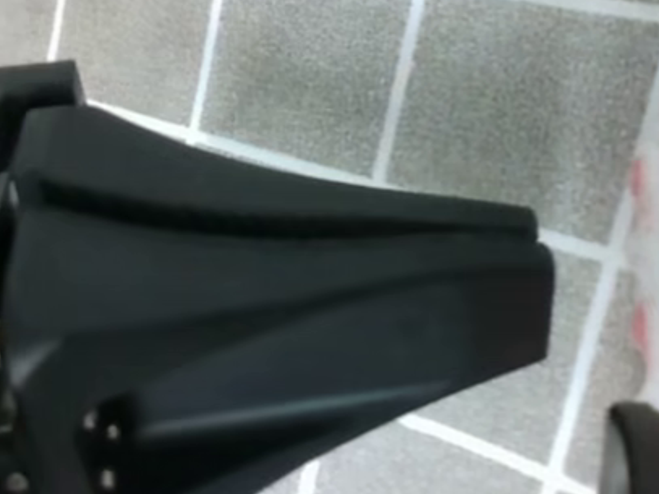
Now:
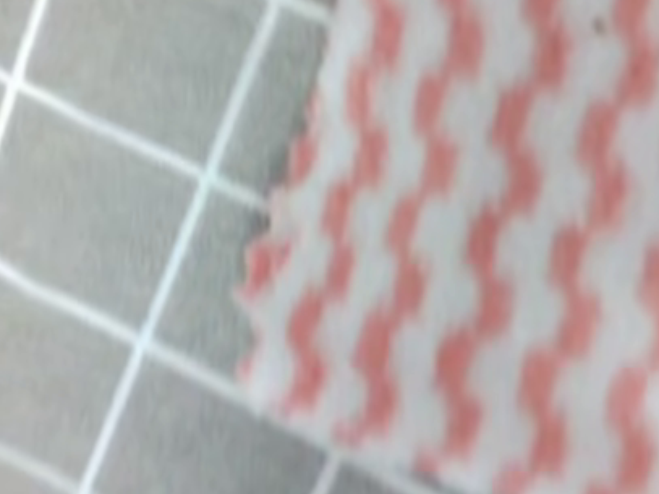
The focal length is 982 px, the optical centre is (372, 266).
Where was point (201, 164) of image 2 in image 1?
[543, 461]
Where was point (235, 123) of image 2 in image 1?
[578, 410]
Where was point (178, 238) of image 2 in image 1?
out of view
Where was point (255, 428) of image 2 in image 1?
out of view
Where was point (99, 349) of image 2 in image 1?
out of view
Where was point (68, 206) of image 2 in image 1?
out of view
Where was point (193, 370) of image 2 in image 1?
out of view
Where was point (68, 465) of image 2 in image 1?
out of view
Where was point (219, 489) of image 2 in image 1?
out of view
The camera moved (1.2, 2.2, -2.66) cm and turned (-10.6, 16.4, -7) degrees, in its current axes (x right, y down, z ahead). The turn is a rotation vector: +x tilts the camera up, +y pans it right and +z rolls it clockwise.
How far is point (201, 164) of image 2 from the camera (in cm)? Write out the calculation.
Match in image 1: (543, 461)
Lens distortion: small
With the camera's turn undone = (543, 461) rotated by (10.6, -16.4, 7) degrees = (246, 277)
Parallax in y = 277 - 164 = 113 px
Pixels from centre = 277 - 266 = 11 px
Depth = (focal length * move down - pixels from centre * move ahead) / parallax = (982 * 2.2 - 11 * (-2.66)) / 113 = (2160.4 - (-29.26)) / 113 = 2189.66 / 113 = 19.4 cm
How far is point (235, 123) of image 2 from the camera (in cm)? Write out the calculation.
Match in image 1: (578, 410)
Lens distortion: small
With the camera's turn undone = (578, 410) rotated by (10.6, -16.4, 7) degrees = (286, 232)
Parallax in y = 232 - 123 = 109 px
Pixels from centre = 232 - 266 = -34 px
Depth = (focal length * move down - pixels from centre * move ahead) / parallax = (982 * 2.2 - (-34) * (-2.66)) / 109 = (2160.4 - 90.44) / 109 = 2069.96 / 109 = 19.0 cm
